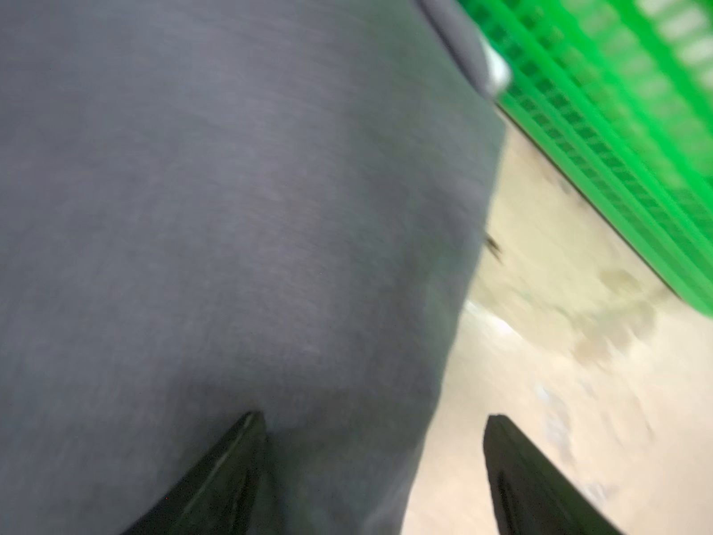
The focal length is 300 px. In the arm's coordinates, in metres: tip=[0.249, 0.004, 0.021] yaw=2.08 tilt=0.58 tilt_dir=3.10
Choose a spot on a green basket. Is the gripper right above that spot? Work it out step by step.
Green basket: at (649, 139)
Spot straight below the gripper: (373, 416)
Gap right in the picture ≈ 0.076 m
Gap up in the picture ≈ 0.085 m
Picture right, in the arm's axes = (cos(yaw), sin(yaw)) = (cos(2.08), sin(2.08)) = (-0.487, 0.873)
Picture up, in the arm's axes = (-sin(yaw), cos(yaw)) = (-0.873, -0.487)
Move = gap right × picture right + gap up × picture up = 0.076 × (-0.487, 0.873) + 0.085 × (-0.873, -0.487) = (-0.111, 0.025) m
Target = tip + move = (0.249, 0.004) + (-0.111, 0.025) = (0.138, 0.029) m
Length of the move = √((-0.111)² + 0.025²) = 0.114 m
Lined up (within 0.02 m)? 0.114 ≥ 0.02, so no
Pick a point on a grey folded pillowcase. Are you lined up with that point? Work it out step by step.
Grey folded pillowcase: at (195, 208)
Spot straight below the gripper: (373, 416)
Gap right in the picture ≈ -0.053 m
Gap up in the picture ≈ 0.064 m
Picture right, in the arm's axes = (cos(yaw), sin(yaw)) = (cos(2.08), sin(2.08)) = (-0.487, 0.873)
Picture up, in the arm's axes = (-sin(yaw), cos(yaw)) = (-0.873, -0.487)
Move = gap right × picture right + gap up × picture up = -0.053 × (-0.487, 0.873) + 0.064 × (-0.873, -0.487) = (-0.030, -0.077) m
Target = tip + move = (0.249, 0.004) + (-0.030, -0.077) = (0.219, -0.073) m
Length of the move = √((-0.030)² + (-0.077)²) = 0.083 m
Lined up (within 0.02 m)? 0.083 ≥ 0.02, so no
